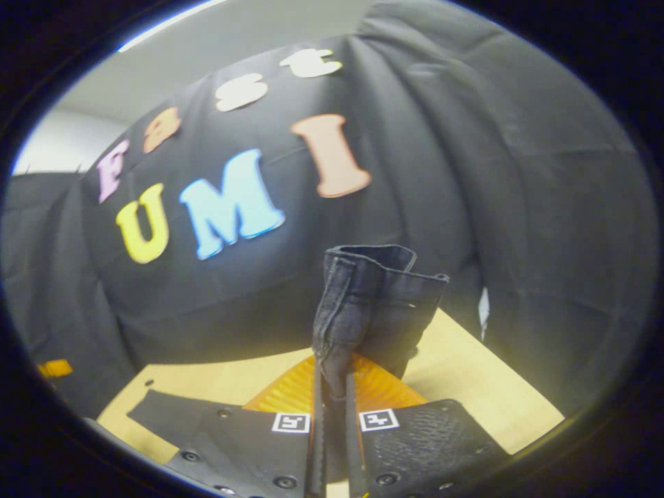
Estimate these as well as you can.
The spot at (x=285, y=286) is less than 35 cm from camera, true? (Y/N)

N

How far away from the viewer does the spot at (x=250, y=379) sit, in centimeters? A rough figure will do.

43 cm

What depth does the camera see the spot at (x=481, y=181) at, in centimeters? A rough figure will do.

50 cm

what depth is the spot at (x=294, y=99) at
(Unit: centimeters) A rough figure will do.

59 cm

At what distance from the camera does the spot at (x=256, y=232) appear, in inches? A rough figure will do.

24 in

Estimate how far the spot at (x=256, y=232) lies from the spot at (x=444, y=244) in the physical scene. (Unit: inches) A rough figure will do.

23 in

